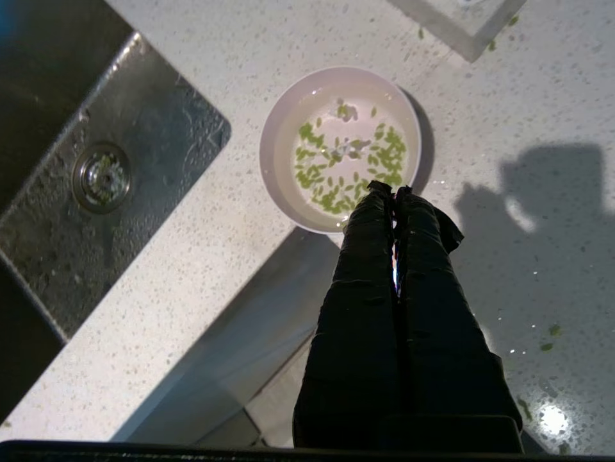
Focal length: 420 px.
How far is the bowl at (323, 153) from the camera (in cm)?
30.9
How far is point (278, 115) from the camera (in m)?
0.318
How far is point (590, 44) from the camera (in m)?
0.300
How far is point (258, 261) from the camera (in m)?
0.364
